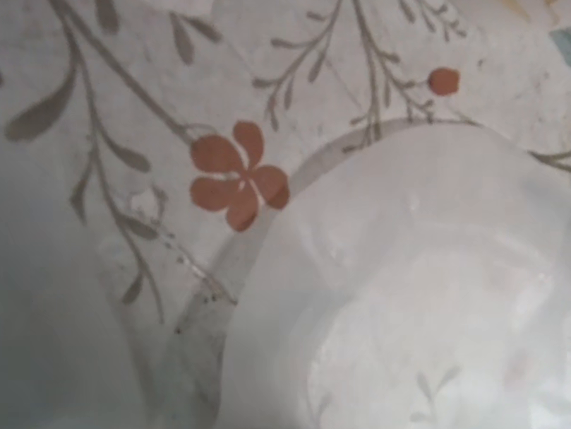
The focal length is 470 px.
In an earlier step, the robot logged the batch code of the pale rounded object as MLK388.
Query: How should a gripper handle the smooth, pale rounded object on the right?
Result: Grip it gently and lift it slowly so that it doesn't slip or get damaged.
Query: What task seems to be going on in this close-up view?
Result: Can't tell for sure; possibly handling a pale rounded object
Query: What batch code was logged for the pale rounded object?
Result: The batch code logged was MLK388.
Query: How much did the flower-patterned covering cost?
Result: Can't tell from the photo
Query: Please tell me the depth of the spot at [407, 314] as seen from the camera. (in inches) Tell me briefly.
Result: 4 inches.
